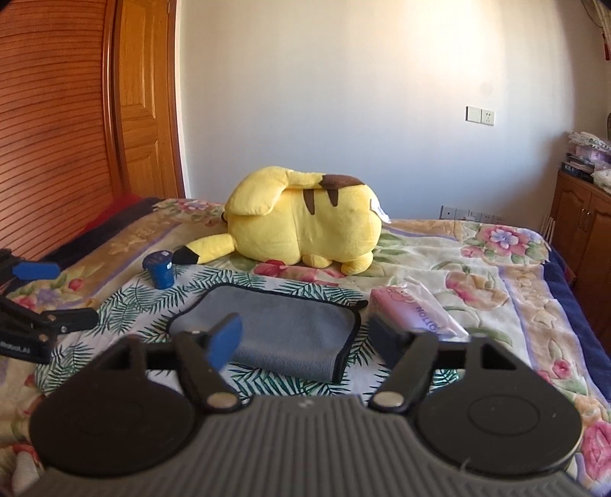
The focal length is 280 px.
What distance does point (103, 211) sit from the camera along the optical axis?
80.3 centimetres

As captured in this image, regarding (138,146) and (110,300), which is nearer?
(110,300)

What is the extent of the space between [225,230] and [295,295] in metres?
0.408

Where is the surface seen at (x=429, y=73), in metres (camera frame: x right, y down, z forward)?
(0.659, -0.952, 1.199)

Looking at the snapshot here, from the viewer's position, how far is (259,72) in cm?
144.9

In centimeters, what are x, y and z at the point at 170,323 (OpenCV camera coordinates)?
(-22.8, 12.0, 42.4)

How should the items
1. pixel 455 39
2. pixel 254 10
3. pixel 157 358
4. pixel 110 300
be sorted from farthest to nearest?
pixel 254 10 > pixel 455 39 > pixel 110 300 > pixel 157 358

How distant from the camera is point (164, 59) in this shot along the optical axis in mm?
1403

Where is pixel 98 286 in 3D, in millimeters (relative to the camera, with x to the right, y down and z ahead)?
(-514, 87, 554)

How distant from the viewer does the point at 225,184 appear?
1.877 meters

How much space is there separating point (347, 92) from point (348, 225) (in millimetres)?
1132

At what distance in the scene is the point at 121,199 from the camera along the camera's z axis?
869 mm

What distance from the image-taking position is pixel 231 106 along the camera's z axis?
1597mm

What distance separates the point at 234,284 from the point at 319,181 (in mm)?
300

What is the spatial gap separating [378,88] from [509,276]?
1205mm

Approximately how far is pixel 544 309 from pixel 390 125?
48.96 inches

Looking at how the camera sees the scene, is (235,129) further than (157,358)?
Yes

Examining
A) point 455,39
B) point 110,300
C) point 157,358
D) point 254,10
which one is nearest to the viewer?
point 157,358

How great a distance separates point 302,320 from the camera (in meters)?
0.472

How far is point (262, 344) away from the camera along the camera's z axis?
407 mm

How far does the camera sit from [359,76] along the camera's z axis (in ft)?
4.340

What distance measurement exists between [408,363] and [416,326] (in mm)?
343

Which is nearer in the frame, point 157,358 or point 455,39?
point 157,358
